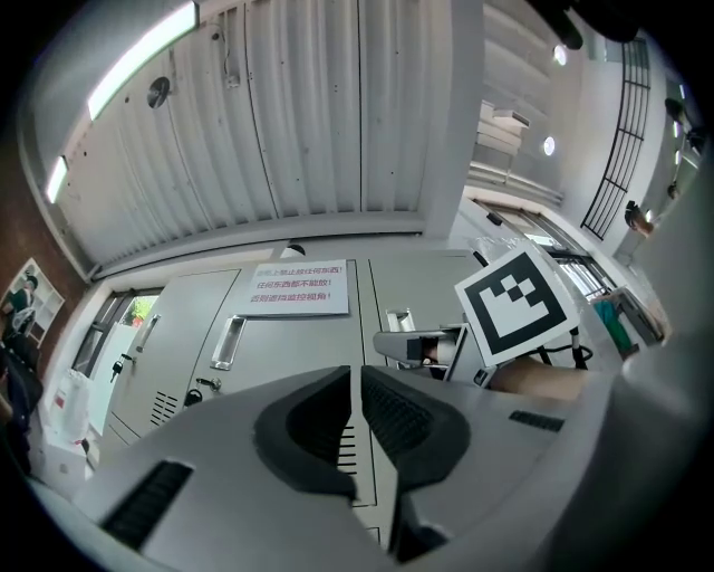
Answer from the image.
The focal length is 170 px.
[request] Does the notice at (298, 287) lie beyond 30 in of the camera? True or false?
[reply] false
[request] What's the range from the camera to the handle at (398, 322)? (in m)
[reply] It's about 0.270 m away.
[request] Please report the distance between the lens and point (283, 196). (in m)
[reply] Somewhere near 1.184 m.
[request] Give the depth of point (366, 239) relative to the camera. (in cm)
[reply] Somewhere near 128.2 cm.
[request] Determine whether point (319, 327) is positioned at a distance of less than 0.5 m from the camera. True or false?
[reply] true
